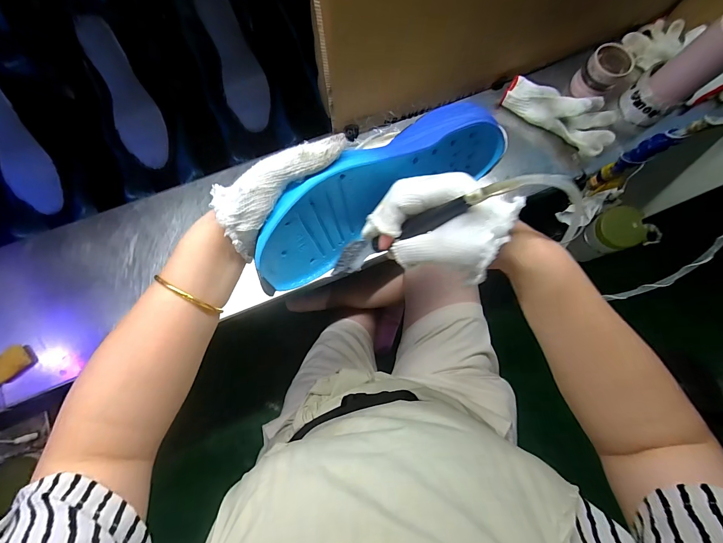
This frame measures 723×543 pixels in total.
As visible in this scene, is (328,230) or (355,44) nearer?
(328,230)

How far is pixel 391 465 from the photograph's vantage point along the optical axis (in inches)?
8.38

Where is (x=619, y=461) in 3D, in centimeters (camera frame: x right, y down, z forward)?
(20.4, 15.0, 25.7)

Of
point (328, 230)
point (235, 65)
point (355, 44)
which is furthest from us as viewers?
point (235, 65)

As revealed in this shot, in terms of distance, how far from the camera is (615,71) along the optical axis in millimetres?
540

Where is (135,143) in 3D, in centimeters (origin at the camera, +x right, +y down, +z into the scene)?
(-40.1, -22.7, 57.8)

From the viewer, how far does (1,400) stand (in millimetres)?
467

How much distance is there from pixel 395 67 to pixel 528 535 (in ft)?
1.859

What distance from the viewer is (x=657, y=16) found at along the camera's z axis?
611mm

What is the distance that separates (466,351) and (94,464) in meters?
0.464

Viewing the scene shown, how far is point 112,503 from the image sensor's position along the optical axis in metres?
0.204

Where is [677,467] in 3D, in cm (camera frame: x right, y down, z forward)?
(21.1, 13.1, 21.7)

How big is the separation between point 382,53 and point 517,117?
27.8cm

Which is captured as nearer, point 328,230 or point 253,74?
point 328,230

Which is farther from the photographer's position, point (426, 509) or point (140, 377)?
point (140, 377)

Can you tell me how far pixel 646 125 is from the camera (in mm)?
587

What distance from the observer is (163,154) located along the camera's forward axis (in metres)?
0.595

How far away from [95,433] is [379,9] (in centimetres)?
55.7

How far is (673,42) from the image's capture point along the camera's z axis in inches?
24.30

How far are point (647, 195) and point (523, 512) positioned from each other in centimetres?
102.2

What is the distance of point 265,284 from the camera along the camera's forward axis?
0.954 ft

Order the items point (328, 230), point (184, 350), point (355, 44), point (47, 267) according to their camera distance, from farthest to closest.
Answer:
point (47, 267)
point (355, 44)
point (328, 230)
point (184, 350)

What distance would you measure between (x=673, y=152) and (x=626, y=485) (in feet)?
2.948
